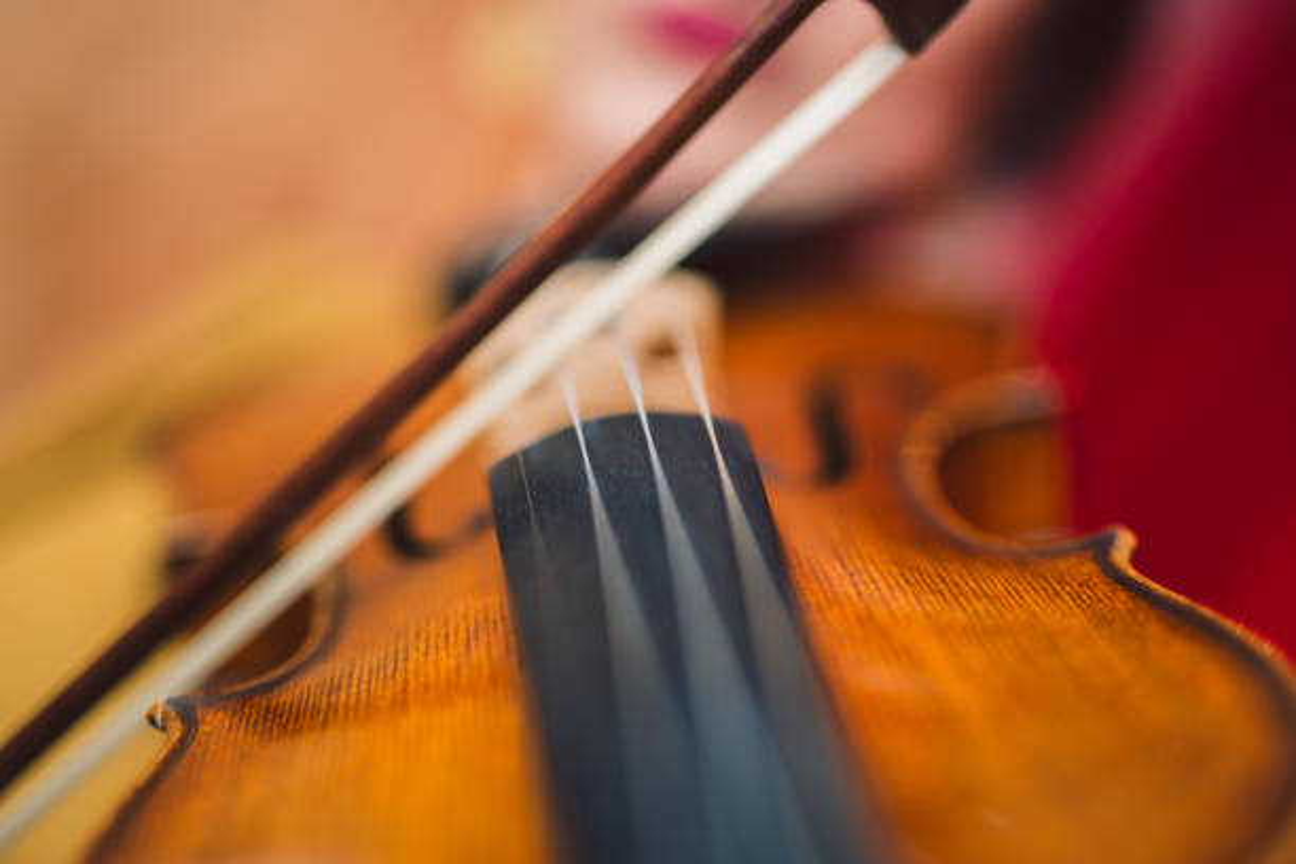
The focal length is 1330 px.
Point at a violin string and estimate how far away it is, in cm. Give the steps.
Position in the image: (714, 680)
Edges: (621, 337), (790, 858)
Span in the image = √((790 − 621)² + (858 − 337)²) = 548 px
True span ≈ 7.5 cm
Distance from the camera = focal length × true span / span in the image = 1330 × 7.5 / 548 = 18.2 cm
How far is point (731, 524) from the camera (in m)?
0.215
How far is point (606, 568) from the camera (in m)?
0.206
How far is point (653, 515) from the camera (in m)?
0.215
